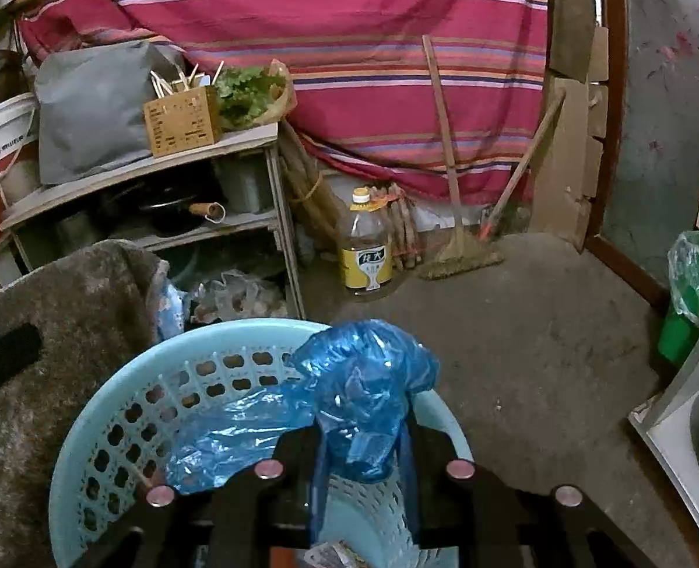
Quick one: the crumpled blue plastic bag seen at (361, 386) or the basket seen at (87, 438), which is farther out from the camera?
the basket
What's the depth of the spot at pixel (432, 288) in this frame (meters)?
1.13 meters
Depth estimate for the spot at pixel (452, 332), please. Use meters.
0.97 meters
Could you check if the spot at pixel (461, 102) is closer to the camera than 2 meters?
yes
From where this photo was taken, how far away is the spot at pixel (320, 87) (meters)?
0.99 meters
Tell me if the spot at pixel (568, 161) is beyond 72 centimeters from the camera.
yes
